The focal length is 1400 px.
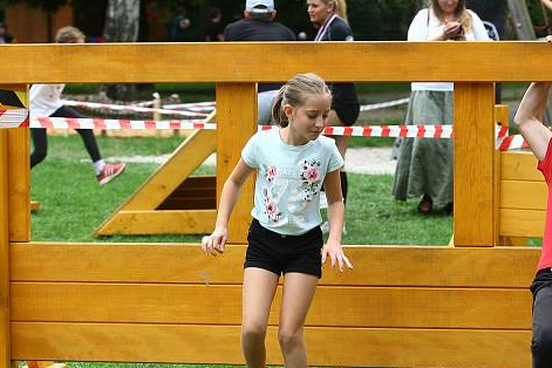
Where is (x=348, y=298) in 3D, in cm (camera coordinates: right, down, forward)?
(30, 48, 584)

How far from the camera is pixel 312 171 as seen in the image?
217 inches

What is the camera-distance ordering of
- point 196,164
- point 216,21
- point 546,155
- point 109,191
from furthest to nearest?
point 216,21, point 109,191, point 196,164, point 546,155

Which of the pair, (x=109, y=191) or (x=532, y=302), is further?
(x=109, y=191)

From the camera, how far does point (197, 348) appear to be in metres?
5.95

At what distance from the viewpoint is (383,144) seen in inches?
788

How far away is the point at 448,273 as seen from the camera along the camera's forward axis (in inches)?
226

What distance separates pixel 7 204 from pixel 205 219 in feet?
16.1

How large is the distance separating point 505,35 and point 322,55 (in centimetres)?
969

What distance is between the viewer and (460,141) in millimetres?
5738

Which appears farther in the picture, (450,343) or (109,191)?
(109,191)

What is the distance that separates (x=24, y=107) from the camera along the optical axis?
20.2 ft

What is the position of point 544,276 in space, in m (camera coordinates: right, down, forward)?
(1.04, 0.36, 5.41)

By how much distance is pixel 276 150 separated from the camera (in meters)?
5.53

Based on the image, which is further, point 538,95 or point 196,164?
point 196,164

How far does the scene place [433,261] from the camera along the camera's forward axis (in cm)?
575

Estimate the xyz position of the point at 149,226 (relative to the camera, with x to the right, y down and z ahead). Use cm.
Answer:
(-98, 33, 1092)

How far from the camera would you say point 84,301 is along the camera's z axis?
6045 mm

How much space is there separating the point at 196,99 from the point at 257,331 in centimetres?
2606

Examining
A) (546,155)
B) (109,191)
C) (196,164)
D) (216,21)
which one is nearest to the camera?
(546,155)

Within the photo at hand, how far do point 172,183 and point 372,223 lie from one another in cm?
163

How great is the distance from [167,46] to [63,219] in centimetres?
602

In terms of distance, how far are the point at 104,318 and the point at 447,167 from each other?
236 inches
